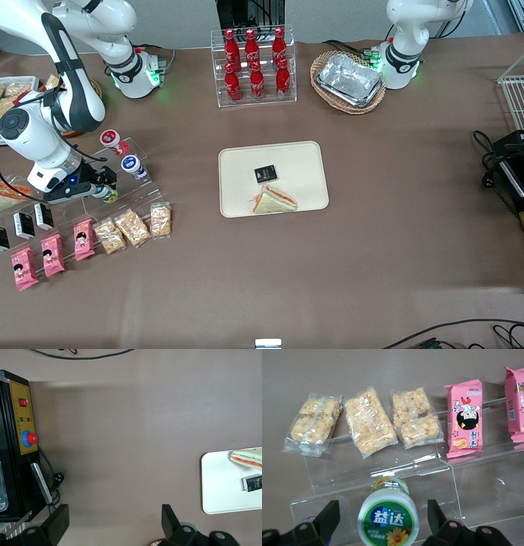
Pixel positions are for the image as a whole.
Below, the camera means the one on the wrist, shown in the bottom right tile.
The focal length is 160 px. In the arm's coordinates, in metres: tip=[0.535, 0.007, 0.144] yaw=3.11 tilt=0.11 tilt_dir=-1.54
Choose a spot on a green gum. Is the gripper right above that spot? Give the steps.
Green gum: at (388, 518)
Where the gripper would land: (384, 501)
Gap right in the picture ~ 0.004 m
Gap up in the picture ~ -0.007 m
Picture right, in the arm's axes = (cos(yaw), sin(yaw)) = (cos(3.11), sin(3.11)) = (-1.000, 0.032)
Picture up, in the arm's axes = (-sin(yaw), cos(yaw)) = (-0.032, -1.000)
Move = gap right * picture right + gap up * picture up = 0.004 * (-1.000, 0.032) + (-0.007) * (-0.032, -1.000) = (-0.004, 0.007) m
New position = tip + move = (0.535, 0.007) + (-0.004, 0.007) = (0.531, 0.014) m
Distance to move = sqrt((-0.004)**2 + 0.007**2) = 0.008 m
Lined up (within 0.02 m)? 0.008 < 0.02, so yes
